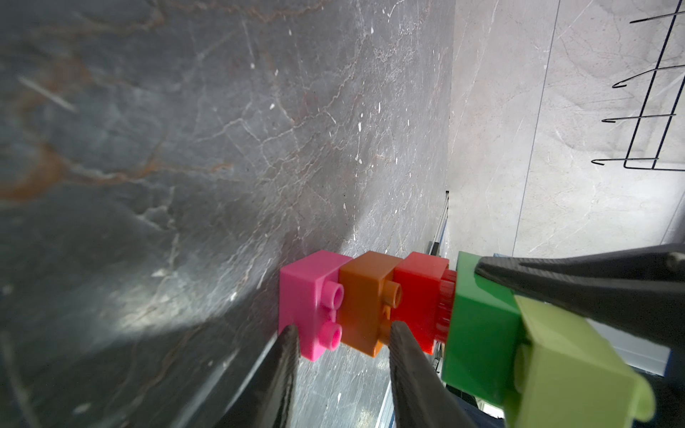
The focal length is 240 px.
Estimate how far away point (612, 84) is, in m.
0.468
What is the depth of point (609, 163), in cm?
51.1
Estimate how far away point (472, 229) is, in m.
0.709
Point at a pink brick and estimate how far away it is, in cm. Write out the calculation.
Position in the image: (310, 290)
Edge pixels: (279, 300), (338, 308)
Span in pixels = √((338 − 279)² + (308 − 300)²) = 60 px
Real span ≈ 2.4 cm
Distance = focal length × real span / span in pixels = 240 × 2.4 / 60 = 9.6 cm
